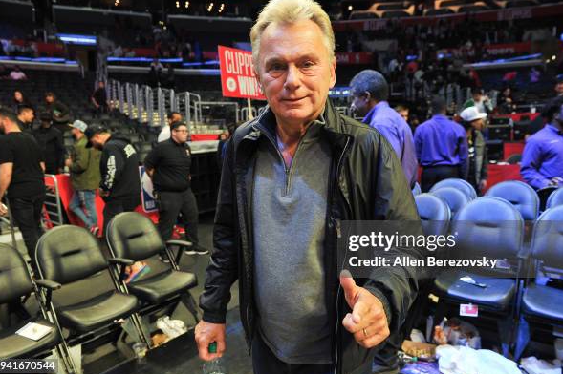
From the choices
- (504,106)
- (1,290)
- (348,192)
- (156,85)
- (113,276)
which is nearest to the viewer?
(348,192)

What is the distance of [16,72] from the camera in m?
16.8

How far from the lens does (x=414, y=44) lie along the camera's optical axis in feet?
74.8

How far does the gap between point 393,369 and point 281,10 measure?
6.80 ft

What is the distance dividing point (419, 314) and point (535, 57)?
67.3 feet

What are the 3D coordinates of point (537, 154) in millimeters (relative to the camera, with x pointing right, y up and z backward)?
(2375, 306, -3662)

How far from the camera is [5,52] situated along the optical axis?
57.1ft

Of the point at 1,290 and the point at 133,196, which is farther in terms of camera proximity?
the point at 133,196

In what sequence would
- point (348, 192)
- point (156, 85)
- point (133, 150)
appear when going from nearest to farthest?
1. point (348, 192)
2. point (133, 150)
3. point (156, 85)

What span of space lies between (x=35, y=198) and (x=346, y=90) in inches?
391

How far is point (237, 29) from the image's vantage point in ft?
93.9

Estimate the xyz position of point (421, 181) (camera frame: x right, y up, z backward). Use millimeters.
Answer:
(1776, 67, -5039)

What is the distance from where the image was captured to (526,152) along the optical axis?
3.76 metres

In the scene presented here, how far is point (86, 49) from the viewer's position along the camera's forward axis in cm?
2490

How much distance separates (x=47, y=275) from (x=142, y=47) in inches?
960

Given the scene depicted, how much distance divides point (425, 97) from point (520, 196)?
593 inches

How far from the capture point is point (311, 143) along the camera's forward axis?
42.0 inches

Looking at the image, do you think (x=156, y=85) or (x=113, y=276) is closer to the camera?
(x=113, y=276)

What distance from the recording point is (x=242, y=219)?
1.10m

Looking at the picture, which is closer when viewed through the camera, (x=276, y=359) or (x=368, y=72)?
(x=276, y=359)

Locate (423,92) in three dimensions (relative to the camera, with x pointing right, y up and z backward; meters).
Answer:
(6.46, 4.31, -17.94)

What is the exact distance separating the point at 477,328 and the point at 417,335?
1.42 ft

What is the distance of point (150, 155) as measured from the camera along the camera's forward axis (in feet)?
15.7
